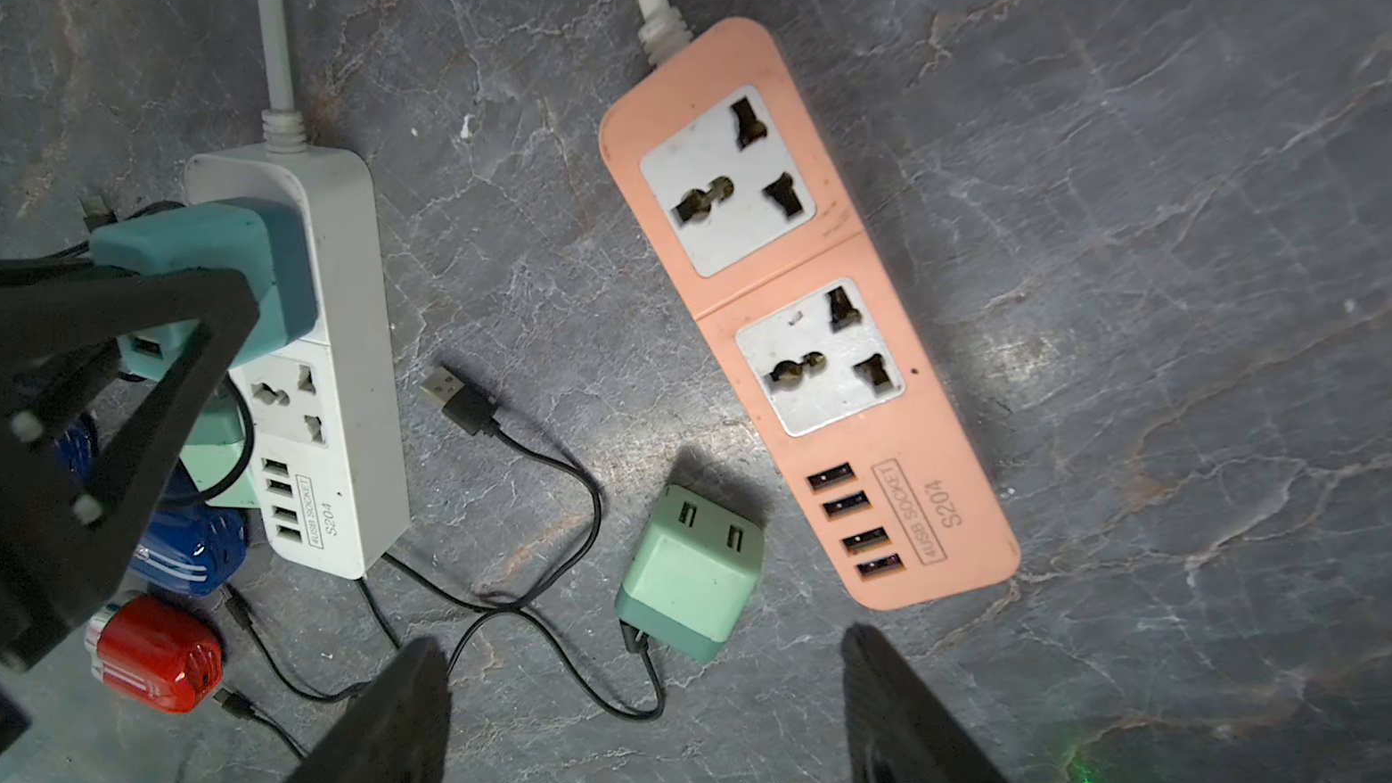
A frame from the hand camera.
- Which one's further back, the teal charger adapter seen at <246, 233> or the green adapter seen at <691, 578>?
- The green adapter.
- Width across the green adapter seen at <691, 578>, please. Report lengths in centimeters.
- ~4.0 cm.
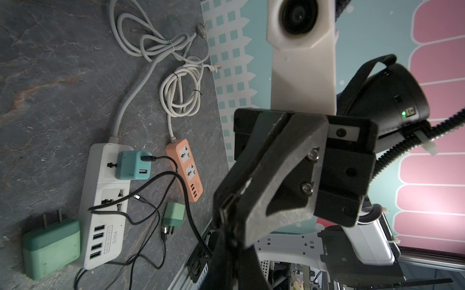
- Width across the plugged-in teal adapter seen at <133, 169>, please. Report lengths in centimeters.
- ~5.3 cm.
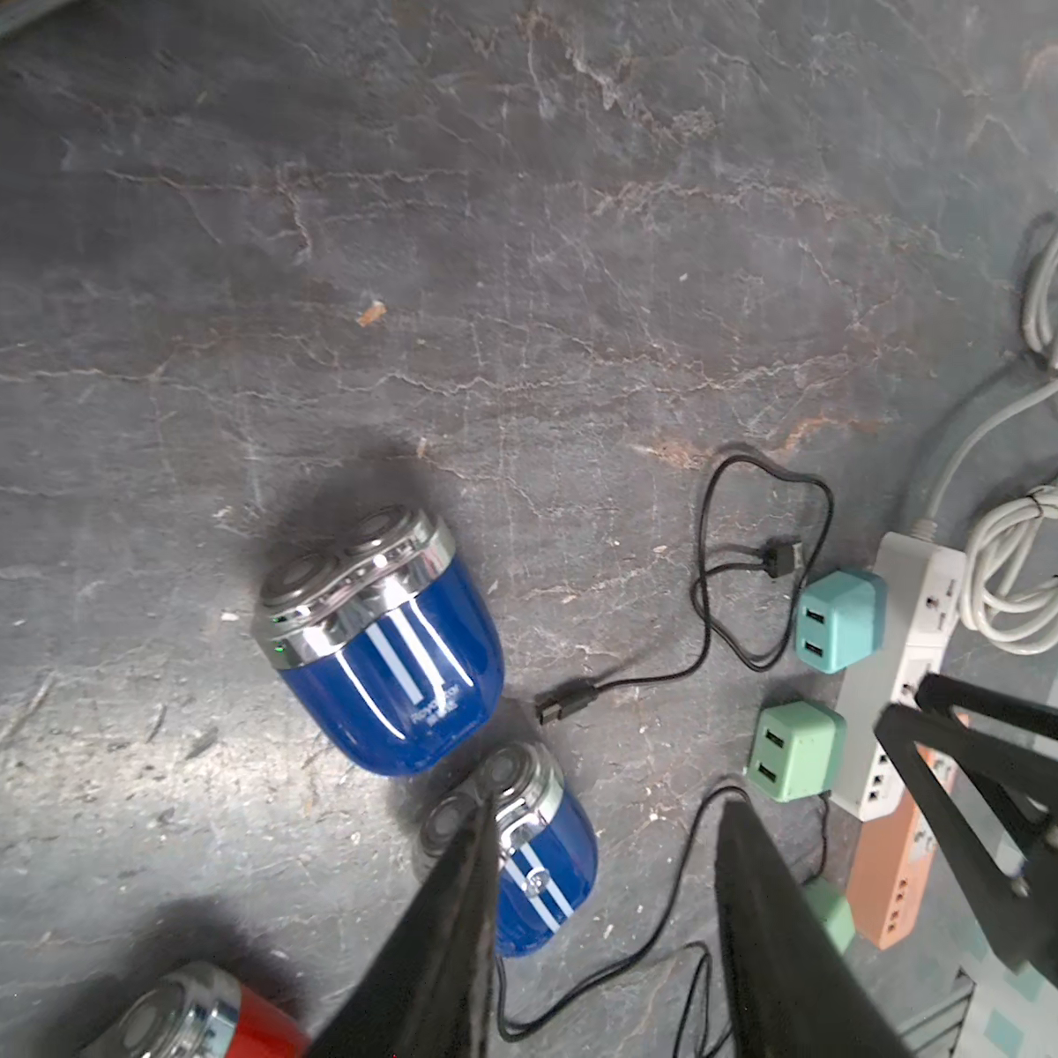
- Width across the teal adapter seen at <838, 619>, please. Report lengths in centimeters.
- ~4.7 cm.
